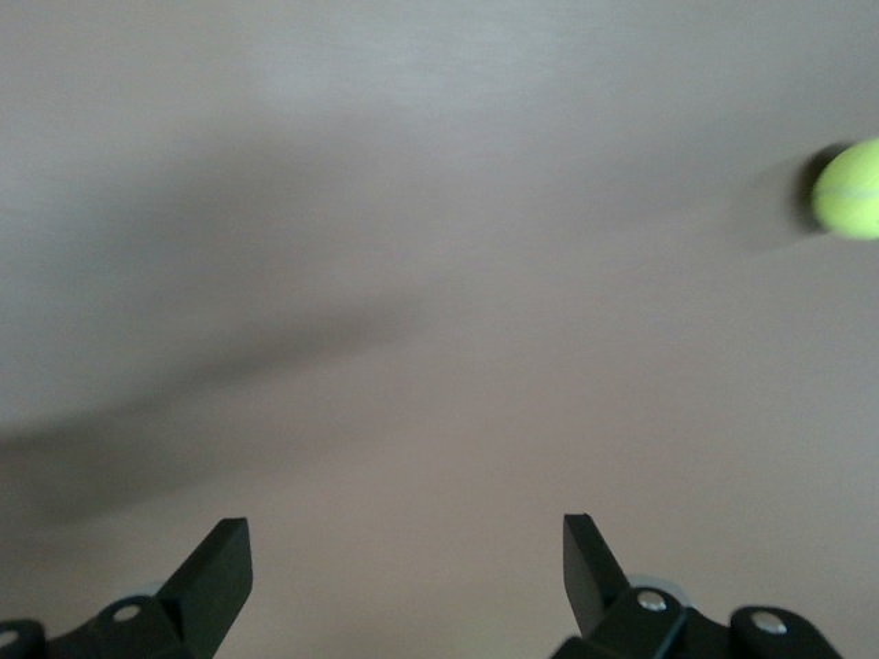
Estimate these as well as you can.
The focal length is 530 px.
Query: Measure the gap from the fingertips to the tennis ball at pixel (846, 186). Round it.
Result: Estimated at 0.39 metres.
